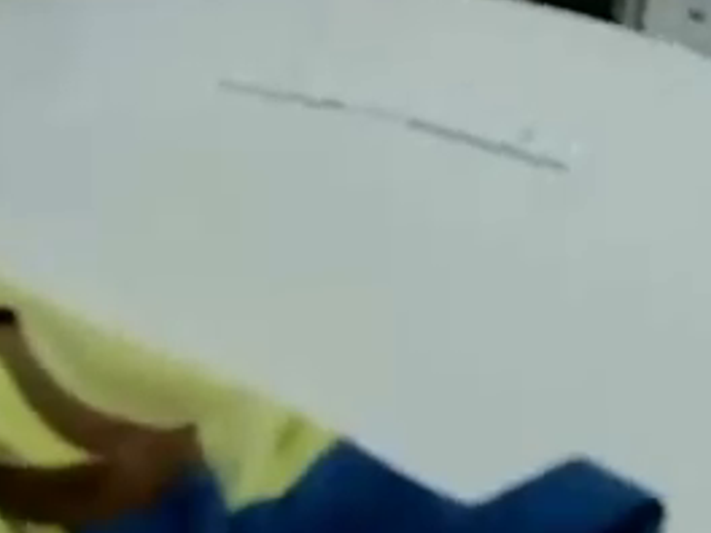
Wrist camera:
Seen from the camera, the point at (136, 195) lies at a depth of 30.8 centimeters.
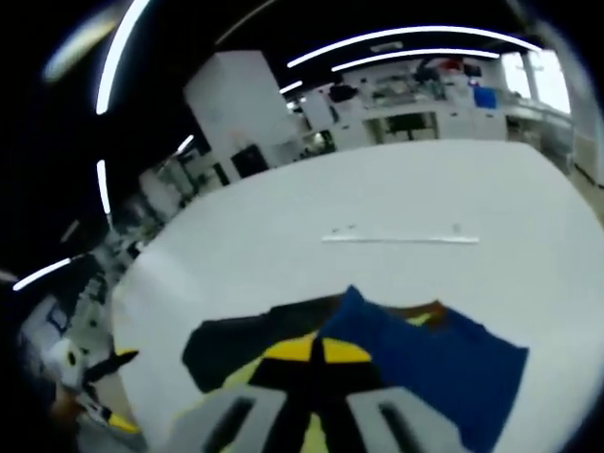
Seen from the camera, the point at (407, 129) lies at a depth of 243.8 centimeters.
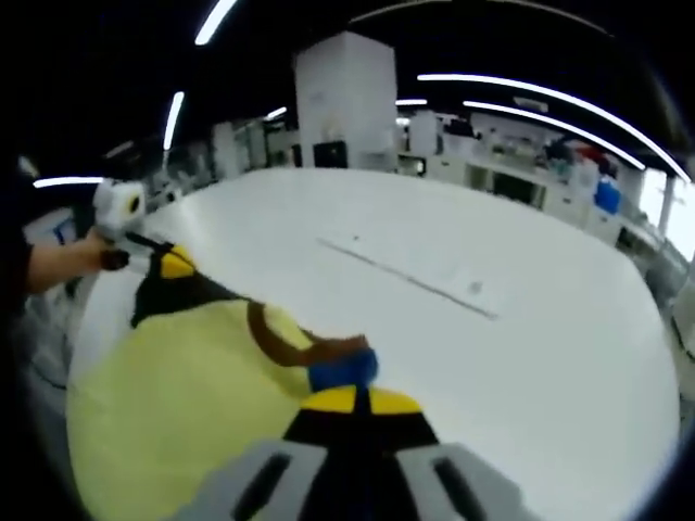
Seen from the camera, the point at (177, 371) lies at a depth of 16.4 centimeters.
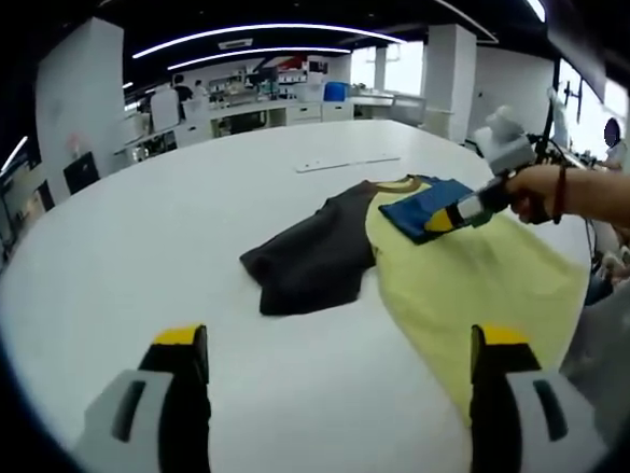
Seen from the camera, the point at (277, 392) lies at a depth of 15.2 centimeters.
